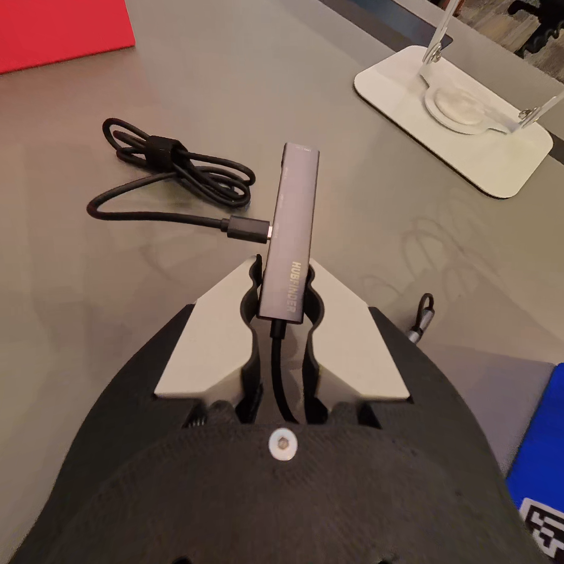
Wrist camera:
<question>Who's farther from the camera here, the spot at x=140, y=143 or the spot at x=527, y=247?</question>
<answer>the spot at x=527, y=247</answer>
<question>is the spot at x=333, y=268 further away than 0.27 m from cam
(Y/N)</question>
<answer>N</answer>
<question>please estimate depth for the spot at x=91, y=118
(in m)</question>
<answer>0.214 m</answer>
